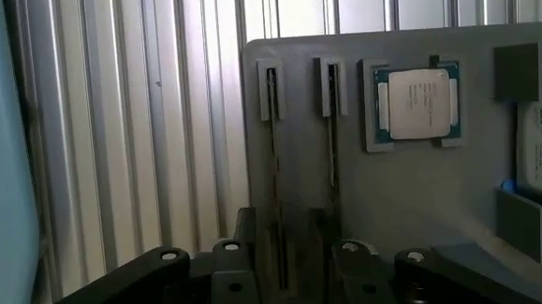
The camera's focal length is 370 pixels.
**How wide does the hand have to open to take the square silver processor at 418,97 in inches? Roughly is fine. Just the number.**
2

